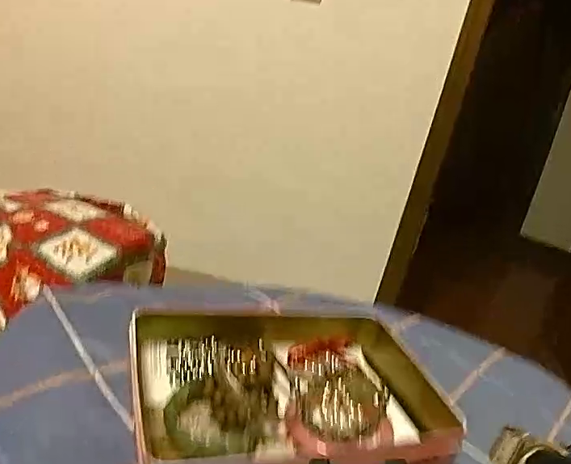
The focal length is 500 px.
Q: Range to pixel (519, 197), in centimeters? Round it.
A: Close to 299 centimeters.
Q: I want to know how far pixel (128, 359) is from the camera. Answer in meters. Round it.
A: Pixel (128, 359) sits about 0.35 meters away.
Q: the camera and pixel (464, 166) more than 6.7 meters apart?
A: no
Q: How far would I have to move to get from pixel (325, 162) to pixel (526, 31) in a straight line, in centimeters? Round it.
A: I'd say 204 centimeters.
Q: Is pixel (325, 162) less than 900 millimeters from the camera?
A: no
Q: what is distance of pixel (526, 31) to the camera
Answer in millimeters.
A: The depth is 2624 millimeters.
